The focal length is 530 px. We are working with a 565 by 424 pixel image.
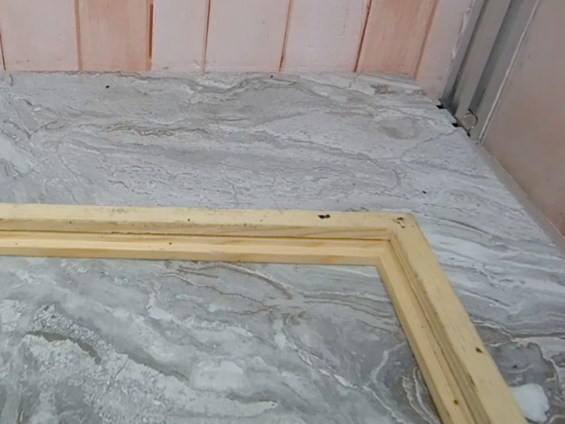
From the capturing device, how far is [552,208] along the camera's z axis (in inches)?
18.33

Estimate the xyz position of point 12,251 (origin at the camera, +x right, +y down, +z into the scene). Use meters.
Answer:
(-0.151, 0.022, 0.268)

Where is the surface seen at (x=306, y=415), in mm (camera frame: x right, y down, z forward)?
(7, 81, 235)

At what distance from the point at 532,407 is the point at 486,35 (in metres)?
0.322

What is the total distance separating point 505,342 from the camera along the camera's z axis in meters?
0.293

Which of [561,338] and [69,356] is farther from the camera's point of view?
[561,338]

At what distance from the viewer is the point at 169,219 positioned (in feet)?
0.932

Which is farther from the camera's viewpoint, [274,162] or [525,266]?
[274,162]

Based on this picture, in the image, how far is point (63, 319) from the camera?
243 mm

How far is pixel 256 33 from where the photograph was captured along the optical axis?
47.5 cm

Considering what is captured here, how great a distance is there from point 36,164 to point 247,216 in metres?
0.155

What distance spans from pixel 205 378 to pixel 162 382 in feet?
0.064

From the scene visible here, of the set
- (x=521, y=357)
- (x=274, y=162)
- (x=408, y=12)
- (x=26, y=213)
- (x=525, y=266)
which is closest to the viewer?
(x=26, y=213)

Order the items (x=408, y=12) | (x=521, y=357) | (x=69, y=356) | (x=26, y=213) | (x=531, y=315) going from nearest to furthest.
1. (x=69, y=356)
2. (x=26, y=213)
3. (x=521, y=357)
4. (x=531, y=315)
5. (x=408, y=12)

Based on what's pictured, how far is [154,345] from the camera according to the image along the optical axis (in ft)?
0.798

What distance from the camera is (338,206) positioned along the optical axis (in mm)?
353

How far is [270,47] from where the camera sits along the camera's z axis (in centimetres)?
48.5

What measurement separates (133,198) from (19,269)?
0.287ft

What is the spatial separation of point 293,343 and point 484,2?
35.4cm

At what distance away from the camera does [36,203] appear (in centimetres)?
30.5

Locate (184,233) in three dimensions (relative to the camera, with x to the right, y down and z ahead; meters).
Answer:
(-0.056, 0.012, 0.290)

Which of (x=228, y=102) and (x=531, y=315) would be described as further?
(x=228, y=102)

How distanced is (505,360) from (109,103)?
12.10 inches
